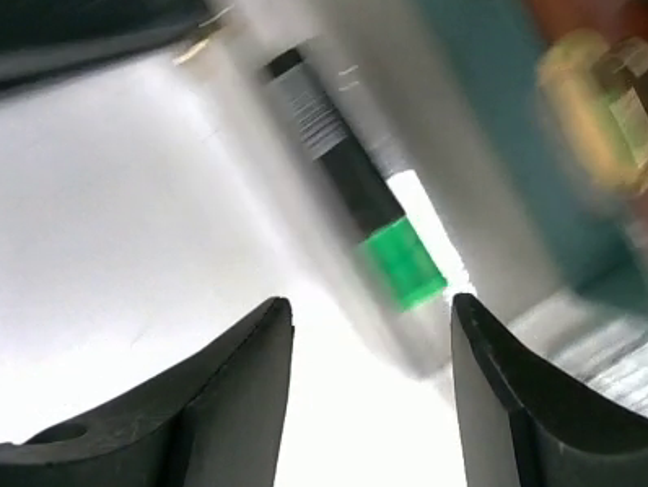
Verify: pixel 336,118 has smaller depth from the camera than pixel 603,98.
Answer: no
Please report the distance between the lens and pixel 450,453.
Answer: 27.2 centimeters
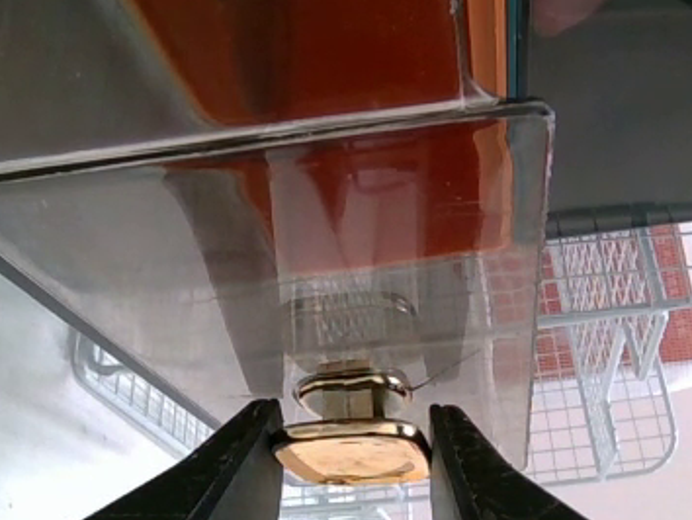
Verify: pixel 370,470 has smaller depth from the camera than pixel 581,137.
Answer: yes
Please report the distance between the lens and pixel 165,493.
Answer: 9.6 centimeters
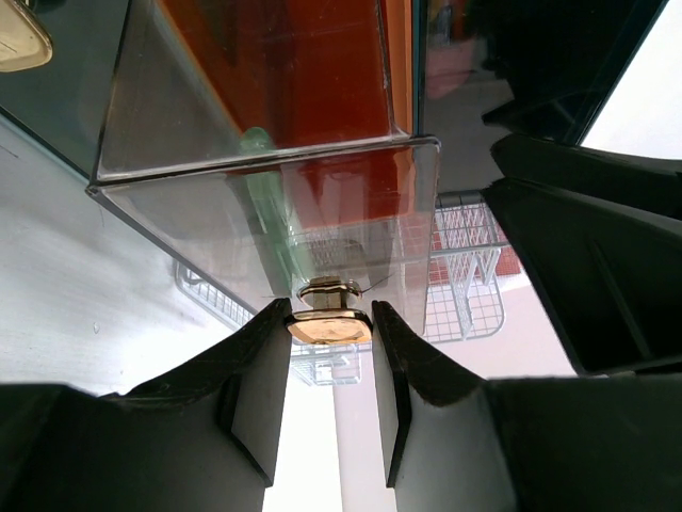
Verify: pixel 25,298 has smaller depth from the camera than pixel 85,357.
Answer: yes
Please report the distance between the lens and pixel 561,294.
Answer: 15.5 centimeters
